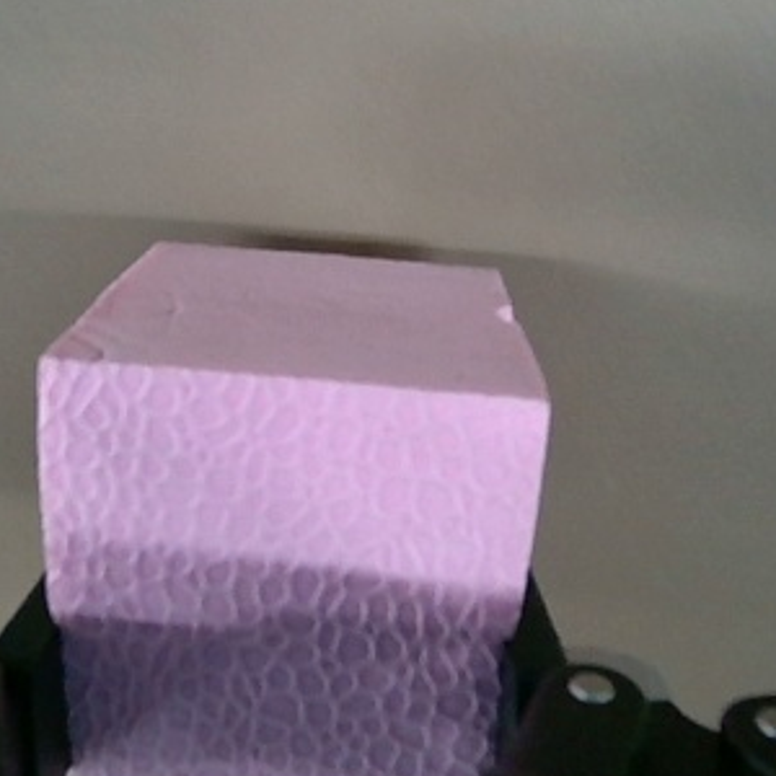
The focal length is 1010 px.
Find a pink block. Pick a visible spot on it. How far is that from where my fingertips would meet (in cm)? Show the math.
Where the fingertips would meet: pixel (294, 620), depth ≈ 16.4 cm
Pink block: pixel (293, 438), depth ≈ 11.4 cm
Ahead = object depth − fingertip depth = 11.4 − 16.4 = -5.0 cm
Right of the fingertips ≈ 0.3 cm
Down from the fingertips ≈ -4.0 cm
Distance = √(ahead² + right² + down²) = √((-5.0)² + 0.3² + (-4.0)²) = 6.4 cm
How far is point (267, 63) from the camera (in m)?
0.18
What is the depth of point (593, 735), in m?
0.10
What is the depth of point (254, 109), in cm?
18.7
